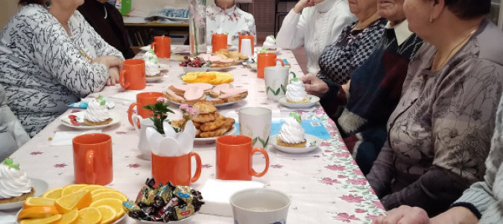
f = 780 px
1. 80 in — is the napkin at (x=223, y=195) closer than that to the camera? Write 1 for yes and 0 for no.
1
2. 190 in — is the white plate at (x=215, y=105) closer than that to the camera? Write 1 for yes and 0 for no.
1
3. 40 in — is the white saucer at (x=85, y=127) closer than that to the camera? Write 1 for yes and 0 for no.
0
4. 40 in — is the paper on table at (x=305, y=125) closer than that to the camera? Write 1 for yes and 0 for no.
0
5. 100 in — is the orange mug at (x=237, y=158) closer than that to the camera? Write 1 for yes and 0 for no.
1
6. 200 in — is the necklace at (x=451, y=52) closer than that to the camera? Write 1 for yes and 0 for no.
1
